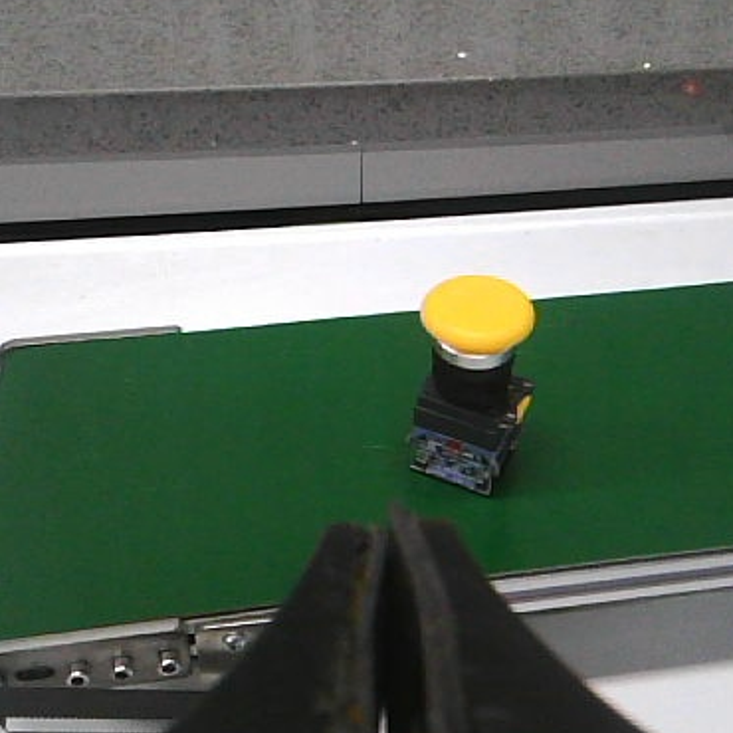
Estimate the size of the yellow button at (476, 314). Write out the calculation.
True size ≈ 3.7 cm
Opposite edges: (422, 314), (533, 314)
Size in pixels = 533 - 422 = 111 px
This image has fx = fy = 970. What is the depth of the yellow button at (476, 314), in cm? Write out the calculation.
Distance from the camera = focal length * true size / size in pixels = 970 * 3.7 / 111 = 32.3 cm
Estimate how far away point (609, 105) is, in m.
0.586
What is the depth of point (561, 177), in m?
0.629
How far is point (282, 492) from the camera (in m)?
0.360
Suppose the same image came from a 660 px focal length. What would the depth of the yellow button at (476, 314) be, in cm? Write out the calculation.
Distance from the camera = focal length * true size / size in pixels = 660 * 3.7 / 111 = 22.0 cm
